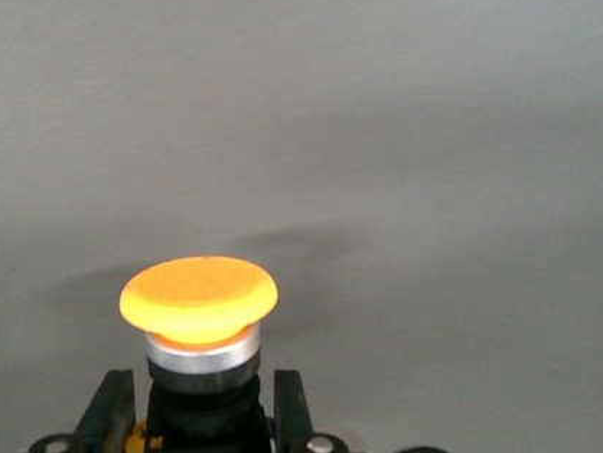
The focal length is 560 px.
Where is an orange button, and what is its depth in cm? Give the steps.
Pixel: (196, 300)
Edges: (120, 300), (276, 300)
Span in the image = 276 - 120 = 156 px
Real span ≈ 3.9 cm
Distance = focal length * real span / span in the image = 560 * 3.9 / 156 = 14.0 cm
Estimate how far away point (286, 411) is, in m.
0.13
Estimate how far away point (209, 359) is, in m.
0.14
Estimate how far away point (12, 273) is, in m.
0.20
